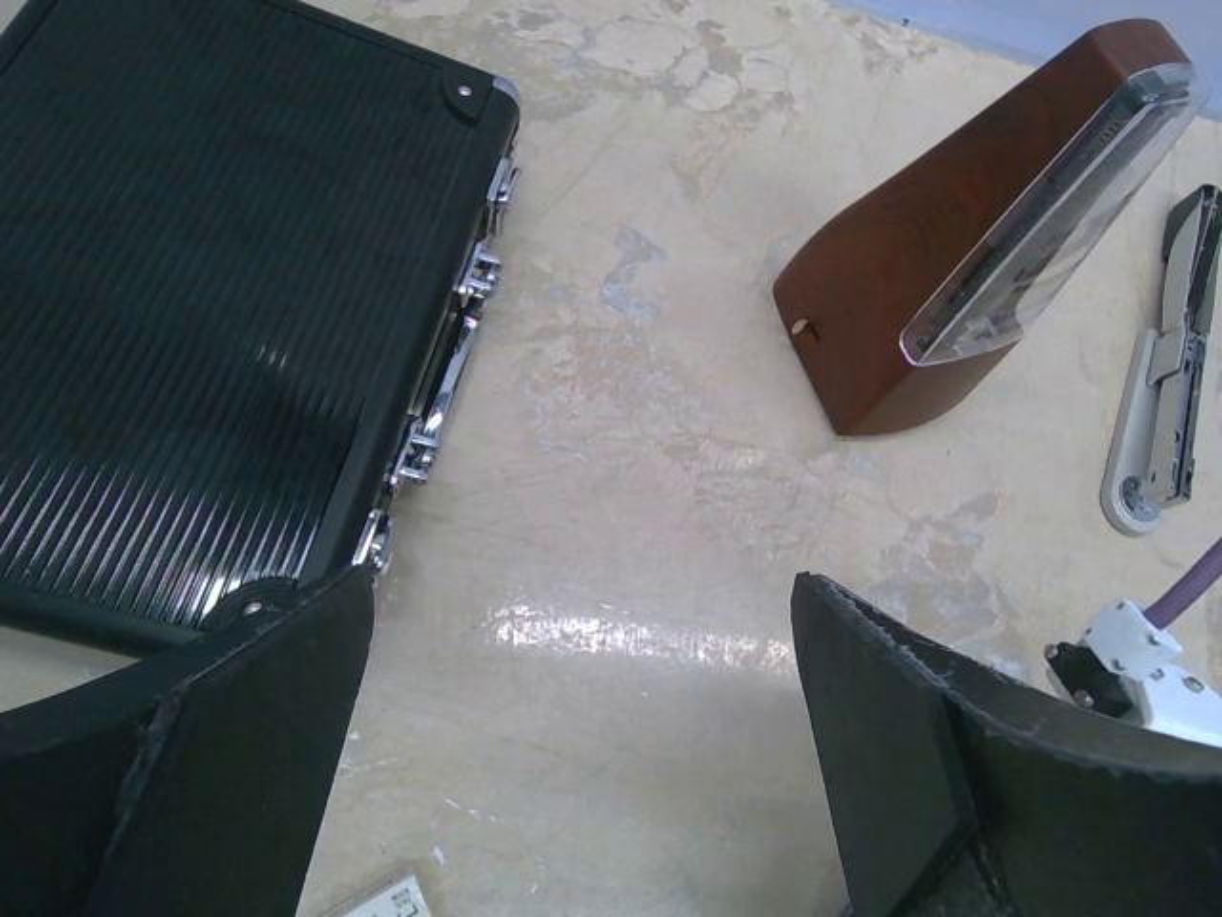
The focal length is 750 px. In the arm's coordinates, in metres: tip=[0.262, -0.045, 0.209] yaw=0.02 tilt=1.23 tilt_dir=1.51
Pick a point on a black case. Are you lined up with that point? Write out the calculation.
Black case: pixel (252, 190)
Going straight down, the gripper lands at: (499, 680)
Error right in the image ≈ -0.119 m
Error up in the image ≈ 0.187 m
Image right, in the arm's axes = (cos(yaw), sin(yaw)) = (cos(0.02), sin(0.02)) = (1.000, 0.020)
Image up, in the arm's axes = (-sin(yaw), cos(yaw)) = (-0.020, 1.000)
Move = error right · image right + error up · image up = -0.119 · (1.000, 0.020) + 0.187 · (-0.020, 1.000) = (-0.123, 0.185) m
Goal = tip + move = (0.262, -0.045) + (-0.123, 0.185) = (0.139, 0.140) m
Length of the move = √((-0.123)² + 0.185²) = 0.222 m
Lined up (within 0.02 m)? 0.222 ≥ 0.02, so no
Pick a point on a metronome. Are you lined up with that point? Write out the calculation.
Metronome: pixel (927, 277)
Going straight down, the gripper lands at: (499, 680)
Error right in the image ≈ 0.171 m
Error up in the image ≈ 0.169 m
Image right, in the arm's axes = (cos(yaw), sin(yaw)) = (cos(0.02), sin(0.02)) = (1.000, 0.020)
Image up, in the arm's axes = (-sin(yaw), cos(yaw)) = (-0.020, 1.000)
Move = error right · image right + error up · image up = 0.171 · (1.000, 0.020) + 0.169 · (-0.020, 1.000) = (0.168, 0.172) m
Goal = tip + move = (0.262, -0.045) + (0.168, 0.172) = (0.430, 0.127) m
Length of the move = √(0.168² + 0.172²) = 0.240 m
Lined up (within 0.02 m)? 0.240 ≥ 0.02, so no
